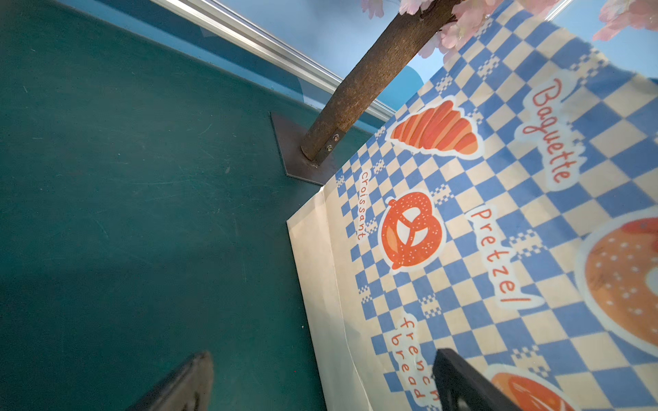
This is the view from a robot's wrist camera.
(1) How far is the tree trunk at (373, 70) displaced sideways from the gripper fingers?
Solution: Right 67mm.
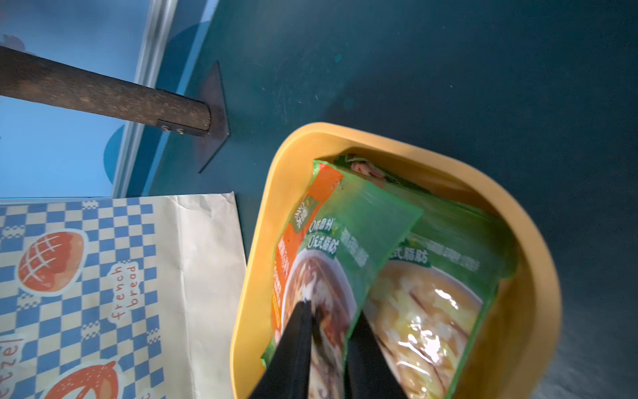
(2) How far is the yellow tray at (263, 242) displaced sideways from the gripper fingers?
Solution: Left 48mm.
